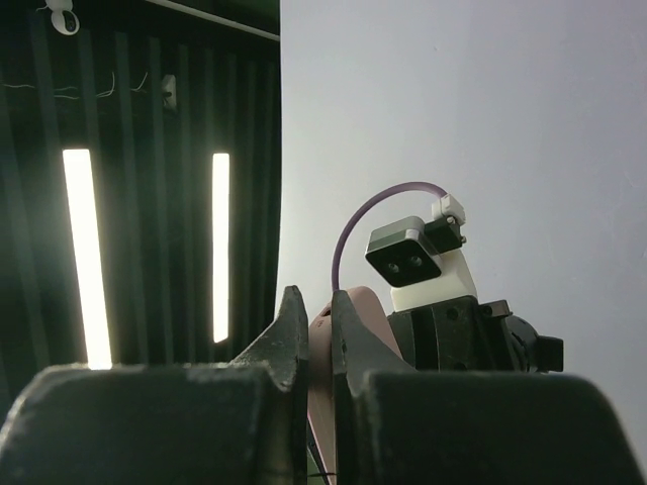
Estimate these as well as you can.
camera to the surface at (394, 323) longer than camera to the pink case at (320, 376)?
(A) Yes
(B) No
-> A
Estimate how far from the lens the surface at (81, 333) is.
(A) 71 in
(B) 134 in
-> A
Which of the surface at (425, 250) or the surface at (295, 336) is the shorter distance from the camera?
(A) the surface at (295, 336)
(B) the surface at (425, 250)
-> A
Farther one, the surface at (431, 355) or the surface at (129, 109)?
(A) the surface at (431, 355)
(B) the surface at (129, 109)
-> B
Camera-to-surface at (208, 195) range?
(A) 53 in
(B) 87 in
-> B
